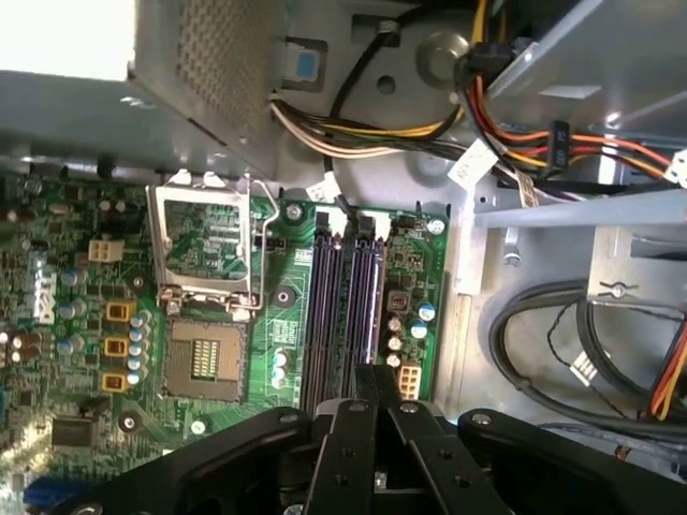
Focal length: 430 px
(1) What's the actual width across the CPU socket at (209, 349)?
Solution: From the image, the width of the CPU socket at (209, 349) is estimated at 4.1 centimeters.
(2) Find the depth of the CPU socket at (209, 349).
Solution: The z-distance from the camera to the CPU socket at (209, 349) is 21.9 centimeters.
